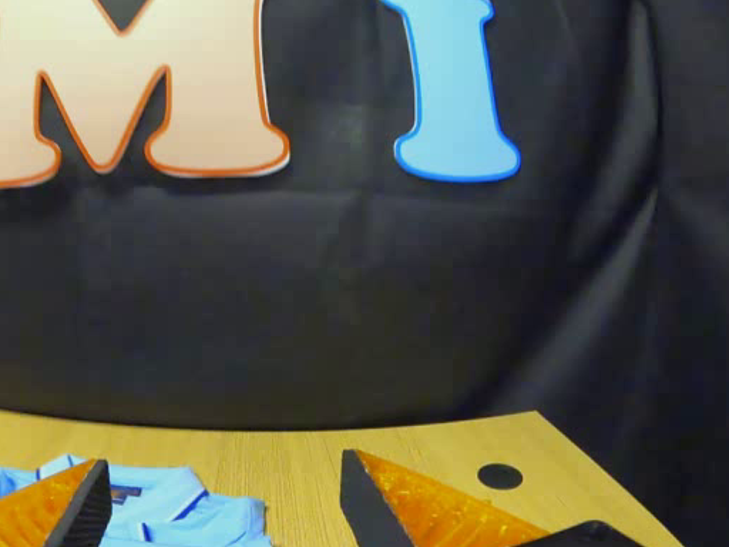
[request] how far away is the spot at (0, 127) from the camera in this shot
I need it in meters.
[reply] 0.320
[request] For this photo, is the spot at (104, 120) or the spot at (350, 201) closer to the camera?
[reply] spot at (104, 120)
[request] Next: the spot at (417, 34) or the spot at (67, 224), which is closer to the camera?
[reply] spot at (67, 224)
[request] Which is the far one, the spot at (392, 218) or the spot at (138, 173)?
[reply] spot at (392, 218)
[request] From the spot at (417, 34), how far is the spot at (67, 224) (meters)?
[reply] 0.461
